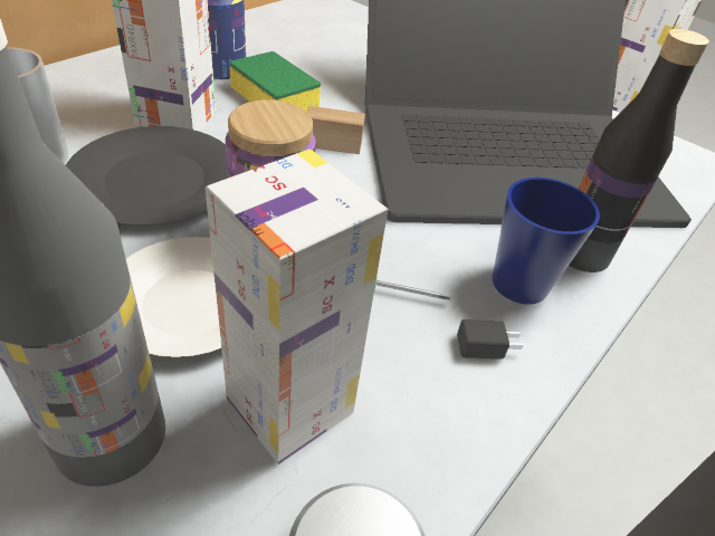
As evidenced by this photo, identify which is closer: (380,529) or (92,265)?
(92,265)

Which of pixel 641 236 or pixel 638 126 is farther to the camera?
pixel 641 236

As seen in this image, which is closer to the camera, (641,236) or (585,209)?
(585,209)

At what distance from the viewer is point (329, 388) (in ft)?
1.281

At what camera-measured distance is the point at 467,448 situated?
434 millimetres

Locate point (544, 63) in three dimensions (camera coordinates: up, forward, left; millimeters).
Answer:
(282, 796, -257)

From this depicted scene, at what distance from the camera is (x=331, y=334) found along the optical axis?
0.349m

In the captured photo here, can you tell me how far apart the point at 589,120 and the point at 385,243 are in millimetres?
407

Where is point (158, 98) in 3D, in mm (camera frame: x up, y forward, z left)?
(197, 673, 232)

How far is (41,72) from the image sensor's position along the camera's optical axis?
1.881 ft

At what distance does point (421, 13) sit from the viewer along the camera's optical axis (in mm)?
763

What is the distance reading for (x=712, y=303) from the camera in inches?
77.42

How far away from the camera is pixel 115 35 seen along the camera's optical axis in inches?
34.00

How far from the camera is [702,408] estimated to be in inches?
64.70

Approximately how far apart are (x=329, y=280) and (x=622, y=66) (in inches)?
63.04

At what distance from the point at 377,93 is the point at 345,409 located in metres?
0.485

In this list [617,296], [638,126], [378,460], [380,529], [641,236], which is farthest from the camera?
[641,236]

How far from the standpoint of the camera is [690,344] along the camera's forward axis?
1.818 meters

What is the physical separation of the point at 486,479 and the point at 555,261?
0.196m

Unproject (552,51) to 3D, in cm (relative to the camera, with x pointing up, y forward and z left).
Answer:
(29.7, 79.5, -26.8)

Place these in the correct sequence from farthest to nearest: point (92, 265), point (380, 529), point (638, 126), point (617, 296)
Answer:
point (617, 296)
point (638, 126)
point (380, 529)
point (92, 265)

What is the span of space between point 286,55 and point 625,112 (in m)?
0.551

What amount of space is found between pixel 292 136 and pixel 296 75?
0.321 metres
